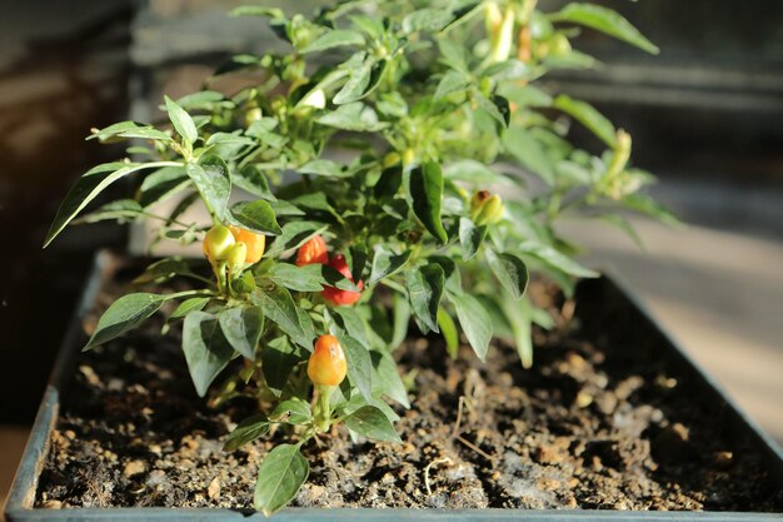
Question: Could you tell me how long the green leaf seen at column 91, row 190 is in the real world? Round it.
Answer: ~5 cm.

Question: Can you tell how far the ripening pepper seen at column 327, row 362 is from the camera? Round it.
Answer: ~53 cm.

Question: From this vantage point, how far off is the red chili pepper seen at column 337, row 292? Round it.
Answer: ~57 cm.

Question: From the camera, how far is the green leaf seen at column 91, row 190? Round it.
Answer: ~52 cm.

